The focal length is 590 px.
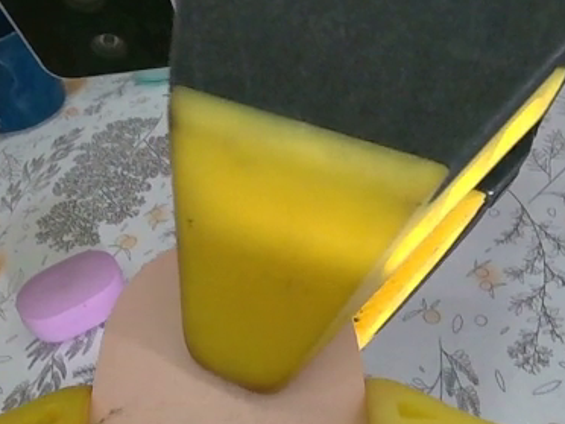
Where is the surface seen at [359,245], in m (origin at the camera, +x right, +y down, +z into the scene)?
(0.009, 0.004, 0.069)

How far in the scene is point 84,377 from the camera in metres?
0.30

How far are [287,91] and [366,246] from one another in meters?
0.02

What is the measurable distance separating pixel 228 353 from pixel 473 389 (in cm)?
22.0

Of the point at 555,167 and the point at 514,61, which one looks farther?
the point at 555,167

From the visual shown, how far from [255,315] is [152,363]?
0.75 inches

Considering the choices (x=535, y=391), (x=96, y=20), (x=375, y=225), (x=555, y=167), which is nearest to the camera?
(x=375, y=225)

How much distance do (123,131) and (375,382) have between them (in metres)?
0.42

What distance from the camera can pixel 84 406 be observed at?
0.08m

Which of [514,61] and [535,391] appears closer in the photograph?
[514,61]

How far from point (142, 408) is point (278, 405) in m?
0.02

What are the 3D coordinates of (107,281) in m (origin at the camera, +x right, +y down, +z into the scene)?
(-0.095, 0.038, 0.312)

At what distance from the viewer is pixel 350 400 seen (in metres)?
0.08

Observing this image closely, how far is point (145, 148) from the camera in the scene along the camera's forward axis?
0.45m

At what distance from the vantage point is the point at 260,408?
0.269ft

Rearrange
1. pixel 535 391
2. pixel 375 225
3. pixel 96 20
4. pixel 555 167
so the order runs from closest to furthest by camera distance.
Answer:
pixel 375 225, pixel 96 20, pixel 535 391, pixel 555 167

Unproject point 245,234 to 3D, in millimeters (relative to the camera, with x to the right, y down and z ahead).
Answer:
(-5, 3, 73)

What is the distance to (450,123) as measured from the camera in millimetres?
67

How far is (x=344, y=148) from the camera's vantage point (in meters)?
0.07

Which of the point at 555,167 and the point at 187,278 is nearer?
the point at 187,278

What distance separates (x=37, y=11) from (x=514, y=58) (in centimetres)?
11.3

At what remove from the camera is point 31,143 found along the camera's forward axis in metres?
0.48

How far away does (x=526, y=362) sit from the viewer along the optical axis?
28.0 cm
